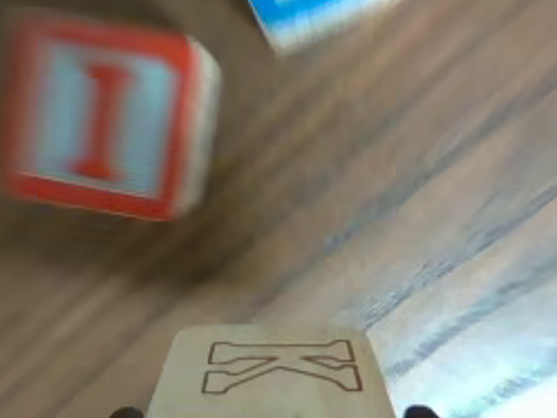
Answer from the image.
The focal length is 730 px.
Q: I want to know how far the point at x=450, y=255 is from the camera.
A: It's 5.8 in away.
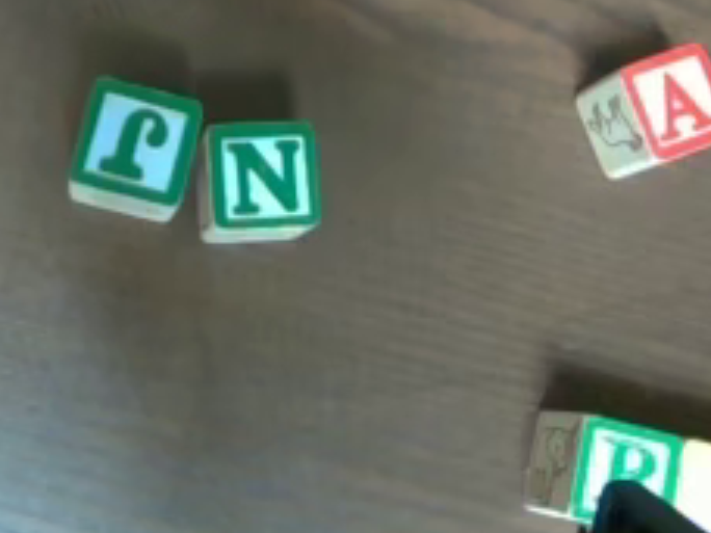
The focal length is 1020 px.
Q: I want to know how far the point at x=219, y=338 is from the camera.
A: It's 11.5 in away.
